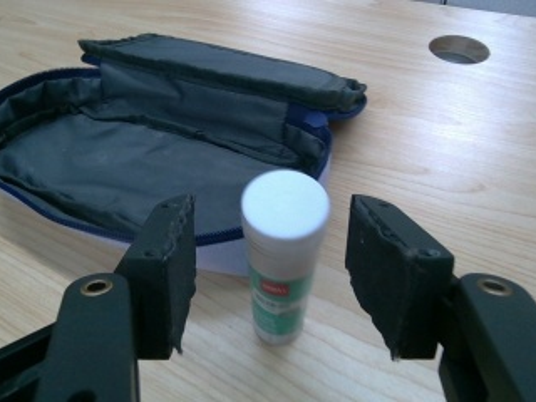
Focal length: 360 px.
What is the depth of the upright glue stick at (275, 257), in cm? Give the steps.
Real size ≈ 2.1 cm
Edges: (248, 257), (317, 257)
Size in pixels = 317 - 248 = 69 px
Distance from the camera = focal length * real size / size in pixels = 360 * 2.1 / 69 = 11.0 cm
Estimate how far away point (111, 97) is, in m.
0.276
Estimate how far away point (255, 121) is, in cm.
23.2
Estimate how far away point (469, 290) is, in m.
0.066
